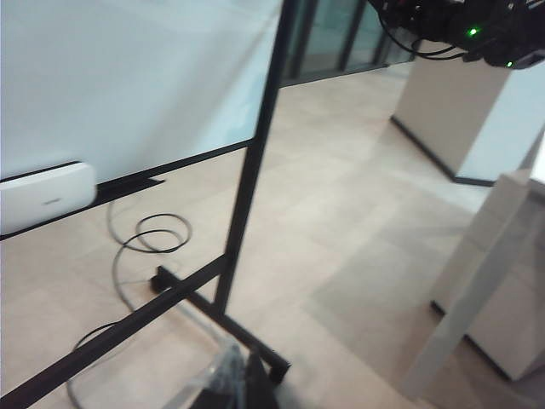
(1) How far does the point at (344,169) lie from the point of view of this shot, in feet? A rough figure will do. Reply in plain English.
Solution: Close to 8 feet.
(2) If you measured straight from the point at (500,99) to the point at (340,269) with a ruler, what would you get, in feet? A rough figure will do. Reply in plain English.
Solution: I'd say 5 feet.
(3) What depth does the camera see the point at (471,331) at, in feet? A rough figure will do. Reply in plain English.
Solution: That's 5 feet.
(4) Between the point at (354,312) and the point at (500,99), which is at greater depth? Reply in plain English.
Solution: It would be the point at (500,99).
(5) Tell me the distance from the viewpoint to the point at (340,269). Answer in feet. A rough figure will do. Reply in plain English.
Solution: 5 feet.
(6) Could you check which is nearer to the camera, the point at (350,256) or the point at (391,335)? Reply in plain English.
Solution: Closer: the point at (391,335)
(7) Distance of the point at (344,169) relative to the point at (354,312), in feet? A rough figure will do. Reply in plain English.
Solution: I'd say 4 feet.
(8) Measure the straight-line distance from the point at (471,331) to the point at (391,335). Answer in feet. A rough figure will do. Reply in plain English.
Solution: It's about 1 foot.
